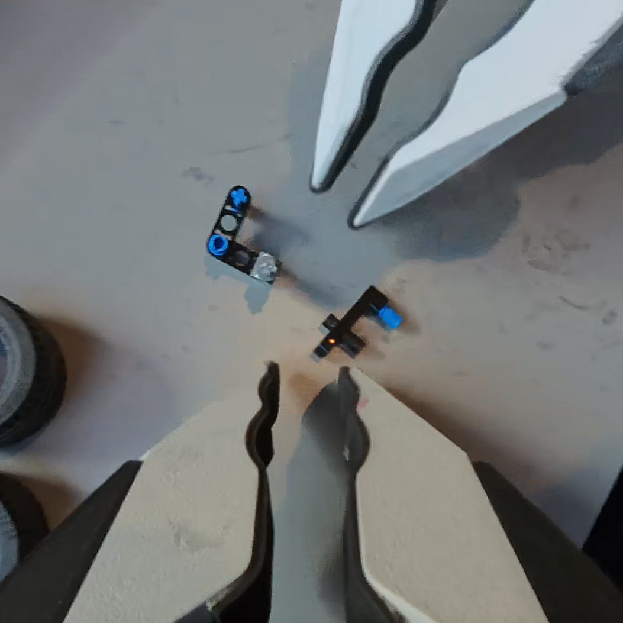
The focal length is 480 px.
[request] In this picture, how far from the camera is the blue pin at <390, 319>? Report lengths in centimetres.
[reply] Maybe 16.5 cm.
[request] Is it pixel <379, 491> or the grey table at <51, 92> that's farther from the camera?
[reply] The grey table at <51, 92>, by depth.
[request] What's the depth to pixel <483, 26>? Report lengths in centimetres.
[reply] It's roughly 21.7 cm from the lens.
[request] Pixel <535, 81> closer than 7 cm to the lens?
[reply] no
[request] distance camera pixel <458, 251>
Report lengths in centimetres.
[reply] Maybe 18.5 cm.
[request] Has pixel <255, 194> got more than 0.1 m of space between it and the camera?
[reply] yes
